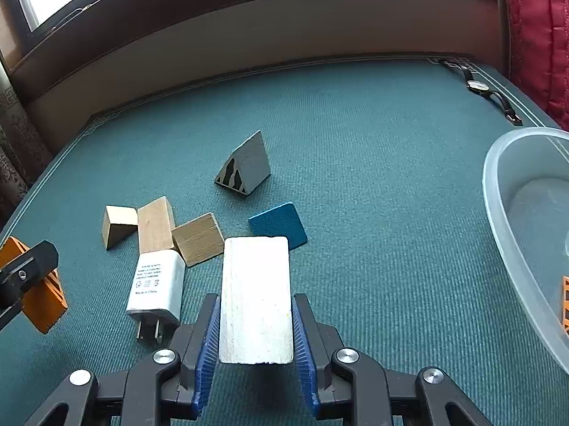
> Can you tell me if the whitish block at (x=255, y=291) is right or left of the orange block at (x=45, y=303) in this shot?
right
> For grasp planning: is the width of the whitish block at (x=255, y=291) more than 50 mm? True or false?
false
